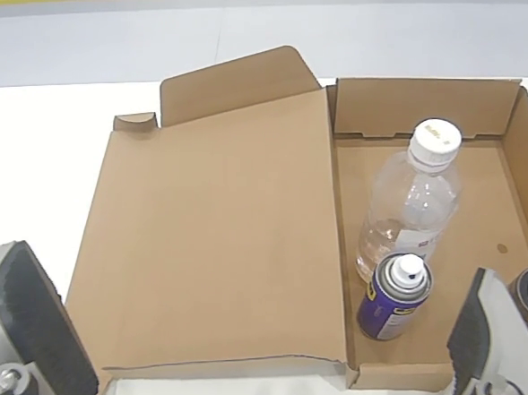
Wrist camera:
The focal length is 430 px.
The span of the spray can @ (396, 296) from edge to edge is 1.5 in.
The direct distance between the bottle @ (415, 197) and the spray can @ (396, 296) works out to 2.9 in.
